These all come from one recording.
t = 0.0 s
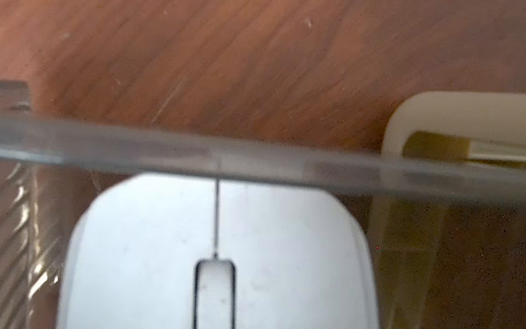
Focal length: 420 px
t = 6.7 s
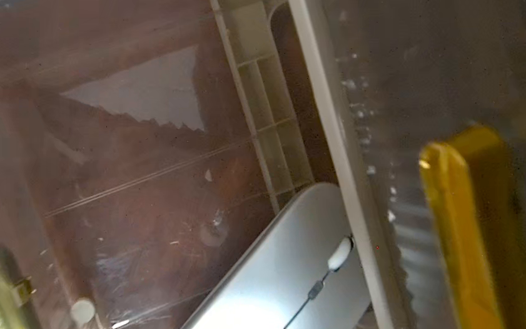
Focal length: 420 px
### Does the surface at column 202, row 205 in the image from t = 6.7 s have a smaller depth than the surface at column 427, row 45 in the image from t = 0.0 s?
Nope.

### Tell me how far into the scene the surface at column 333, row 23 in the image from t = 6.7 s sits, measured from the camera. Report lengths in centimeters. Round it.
12

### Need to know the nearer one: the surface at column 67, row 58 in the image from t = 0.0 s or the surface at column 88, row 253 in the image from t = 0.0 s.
surface at column 88, row 253 in the image from t = 0.0 s

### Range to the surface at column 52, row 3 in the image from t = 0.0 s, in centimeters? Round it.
10

